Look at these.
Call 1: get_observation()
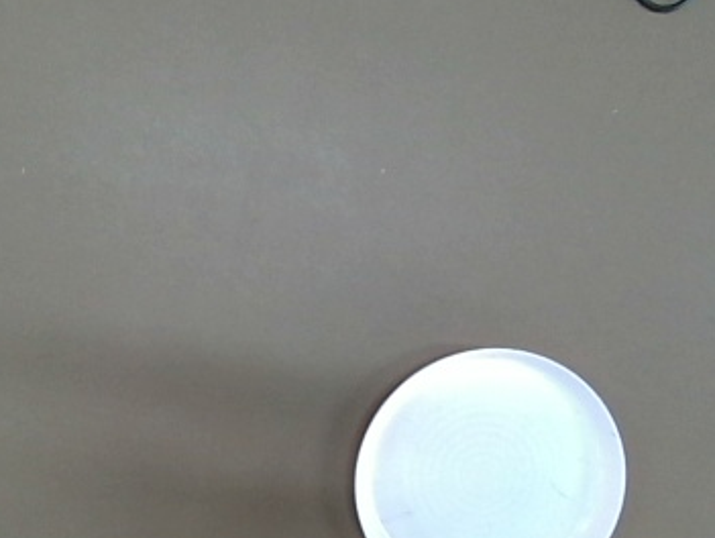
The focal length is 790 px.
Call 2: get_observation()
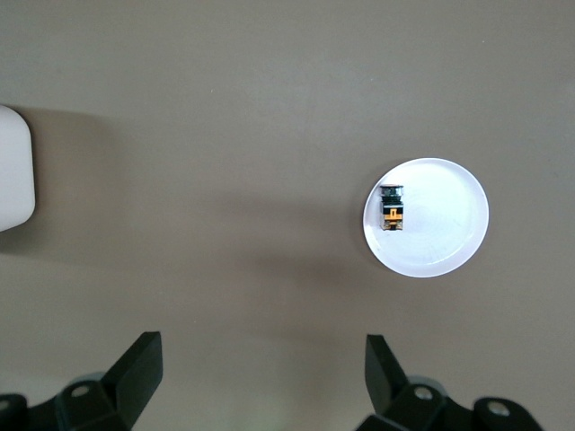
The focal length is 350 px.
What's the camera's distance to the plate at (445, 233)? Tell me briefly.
The z-distance from the camera to the plate at (445, 233) is 53.9 cm.
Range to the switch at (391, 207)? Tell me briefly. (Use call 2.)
The switch at (391, 207) sits 50.5 cm from the camera.
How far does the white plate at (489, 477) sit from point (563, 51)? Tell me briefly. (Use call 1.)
The direct distance between point (563, 51) and the white plate at (489, 477) works out to 29.3 cm.
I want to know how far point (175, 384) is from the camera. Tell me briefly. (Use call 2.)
Point (175, 384) is at a depth of 64.0 cm.
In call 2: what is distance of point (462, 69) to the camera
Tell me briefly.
Along the camera's viewing axis, point (462, 69) is 49.7 cm out.
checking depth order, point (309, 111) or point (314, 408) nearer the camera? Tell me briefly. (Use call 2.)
Between point (309, 111) and point (314, 408), the lens is nearest to point (309, 111).
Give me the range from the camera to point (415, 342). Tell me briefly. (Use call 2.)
Looking through the camera, point (415, 342) is about 58.5 cm away.
